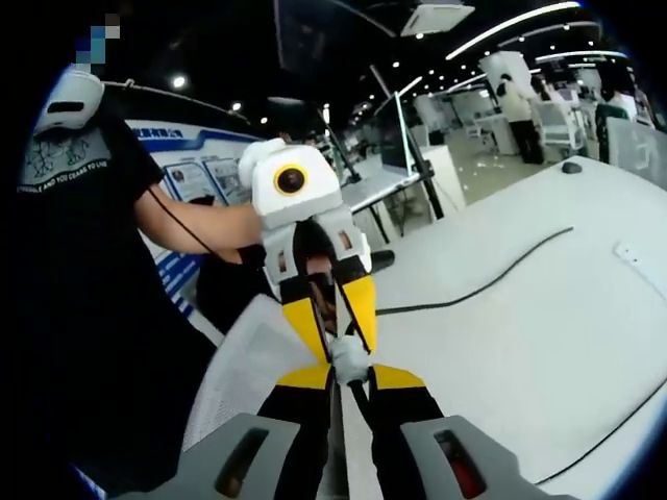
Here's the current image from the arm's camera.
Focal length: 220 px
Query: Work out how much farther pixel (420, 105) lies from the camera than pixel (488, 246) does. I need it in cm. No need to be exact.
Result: Approximately 352 cm.
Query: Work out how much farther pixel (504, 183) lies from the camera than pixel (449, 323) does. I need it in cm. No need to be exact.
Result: Approximately 176 cm.
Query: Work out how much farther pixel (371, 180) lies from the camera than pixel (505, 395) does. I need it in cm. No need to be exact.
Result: Approximately 60 cm.
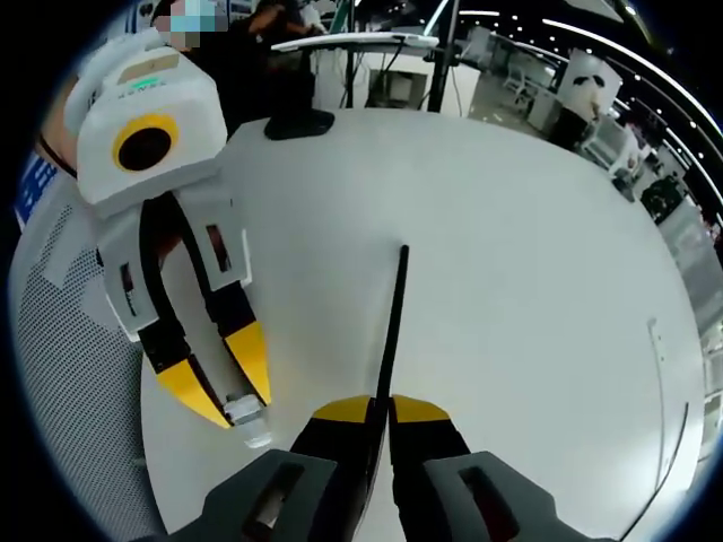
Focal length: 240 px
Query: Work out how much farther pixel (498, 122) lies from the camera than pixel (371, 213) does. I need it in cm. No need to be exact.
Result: Approximately 200 cm.
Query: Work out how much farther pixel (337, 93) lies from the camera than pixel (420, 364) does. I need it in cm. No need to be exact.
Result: Approximately 101 cm.
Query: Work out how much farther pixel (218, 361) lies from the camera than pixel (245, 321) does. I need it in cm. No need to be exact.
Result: Approximately 2 cm.
